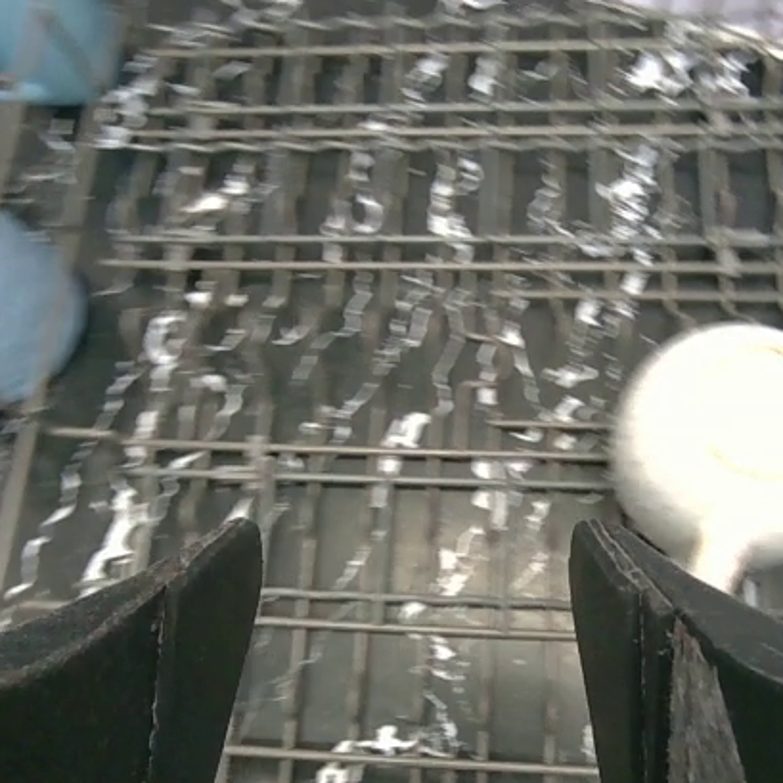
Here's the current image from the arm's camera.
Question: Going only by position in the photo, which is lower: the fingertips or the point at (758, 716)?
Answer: In the photo, the point at (758, 716) appears lower than the fingertips.

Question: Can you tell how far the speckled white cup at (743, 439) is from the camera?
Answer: I'd say 26.7 cm.

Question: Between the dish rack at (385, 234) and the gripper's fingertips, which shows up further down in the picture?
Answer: In the picture, the gripper's fingertips appear further down.

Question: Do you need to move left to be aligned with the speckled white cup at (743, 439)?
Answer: nope

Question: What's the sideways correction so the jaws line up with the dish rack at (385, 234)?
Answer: 2.6 cm to the left to line up with the dish rack.

